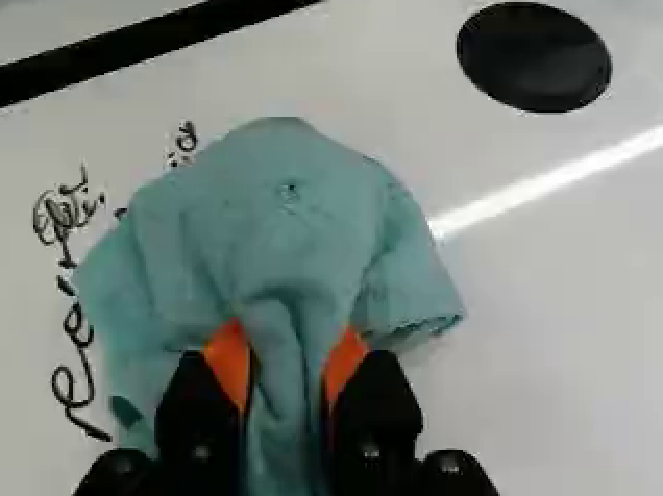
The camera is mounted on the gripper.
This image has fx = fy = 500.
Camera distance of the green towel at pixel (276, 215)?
Roughly 150 millimeters

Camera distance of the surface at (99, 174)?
Roughly 254 millimeters

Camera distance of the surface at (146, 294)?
Roughly 160 millimeters

